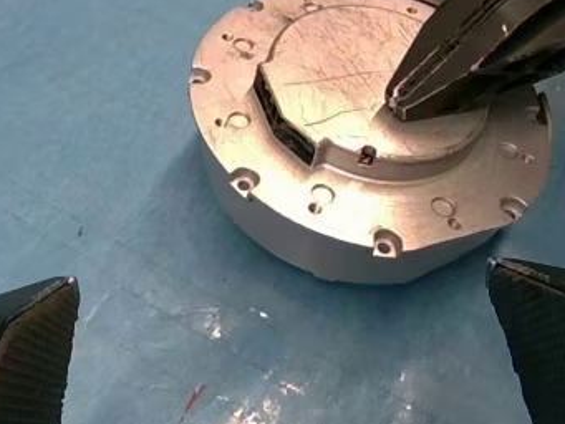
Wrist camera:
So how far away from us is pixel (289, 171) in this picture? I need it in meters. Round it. approx. 0.16 meters
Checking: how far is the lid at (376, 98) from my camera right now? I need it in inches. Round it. approx. 7 inches
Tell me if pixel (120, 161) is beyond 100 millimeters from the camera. yes
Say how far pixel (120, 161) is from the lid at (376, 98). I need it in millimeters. approx. 83 millimeters
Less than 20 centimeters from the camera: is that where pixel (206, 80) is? yes
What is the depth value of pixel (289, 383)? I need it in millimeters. approx. 172 millimeters
